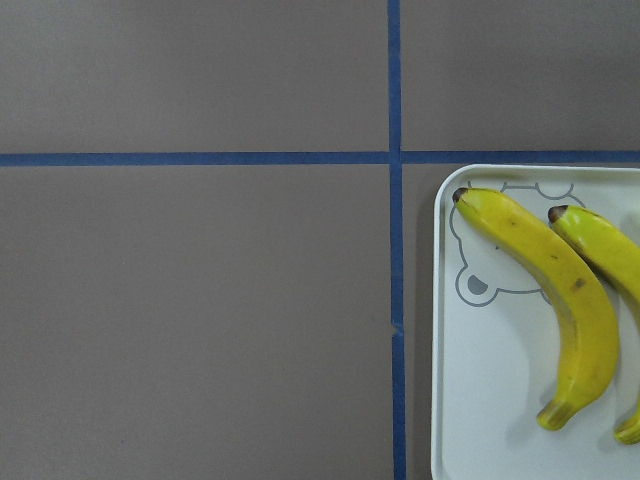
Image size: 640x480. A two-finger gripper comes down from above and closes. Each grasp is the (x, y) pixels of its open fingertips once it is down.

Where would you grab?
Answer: [[538, 331], [615, 305]]

